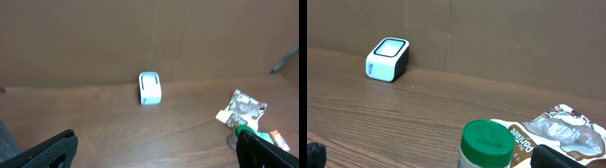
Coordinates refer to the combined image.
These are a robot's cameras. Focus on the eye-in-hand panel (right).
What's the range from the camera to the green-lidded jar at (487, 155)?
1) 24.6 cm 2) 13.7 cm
1
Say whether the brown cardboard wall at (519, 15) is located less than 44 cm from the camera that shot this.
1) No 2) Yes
1
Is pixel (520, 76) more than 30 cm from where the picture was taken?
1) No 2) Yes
2
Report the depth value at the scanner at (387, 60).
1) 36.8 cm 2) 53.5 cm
2
